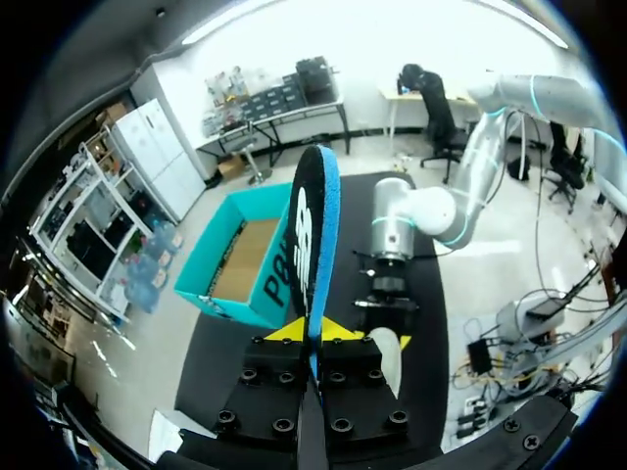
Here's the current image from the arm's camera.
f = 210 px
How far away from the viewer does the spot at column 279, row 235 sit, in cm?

49.9 cm

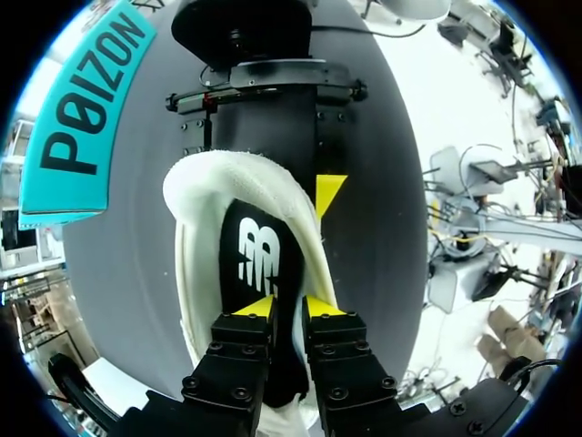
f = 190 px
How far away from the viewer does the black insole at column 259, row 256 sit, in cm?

13.0 cm

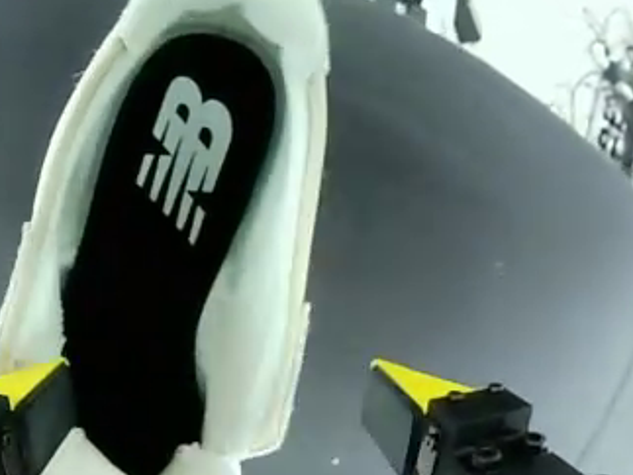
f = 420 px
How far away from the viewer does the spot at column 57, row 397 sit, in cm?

8.5 cm

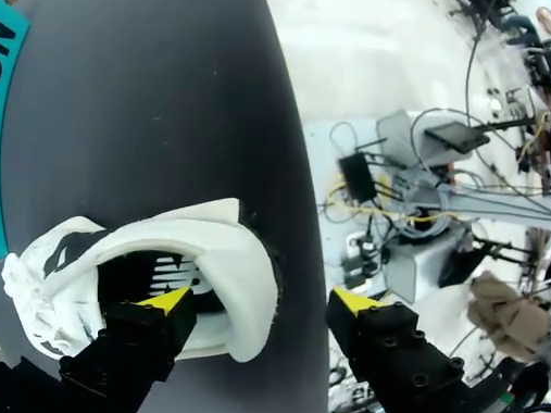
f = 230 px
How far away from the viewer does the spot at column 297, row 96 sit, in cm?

94.7 cm

